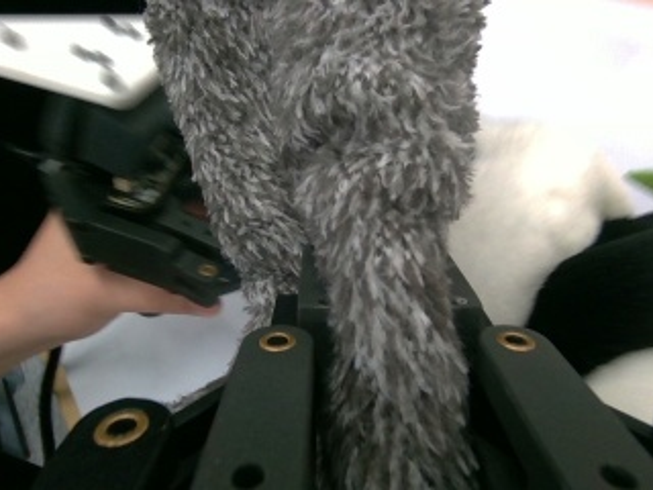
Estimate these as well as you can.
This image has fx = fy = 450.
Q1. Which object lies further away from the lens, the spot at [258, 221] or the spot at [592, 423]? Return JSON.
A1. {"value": "spot at [258, 221]"}

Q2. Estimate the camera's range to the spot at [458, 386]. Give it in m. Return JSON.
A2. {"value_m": 0.069}

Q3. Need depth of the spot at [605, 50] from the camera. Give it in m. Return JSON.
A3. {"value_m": 0.313}

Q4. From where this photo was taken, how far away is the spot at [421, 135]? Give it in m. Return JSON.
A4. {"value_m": 0.073}

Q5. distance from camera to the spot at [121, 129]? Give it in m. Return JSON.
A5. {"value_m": 0.166}

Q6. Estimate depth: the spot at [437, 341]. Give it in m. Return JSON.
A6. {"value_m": 0.069}

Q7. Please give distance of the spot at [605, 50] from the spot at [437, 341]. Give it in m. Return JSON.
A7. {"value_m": 0.342}

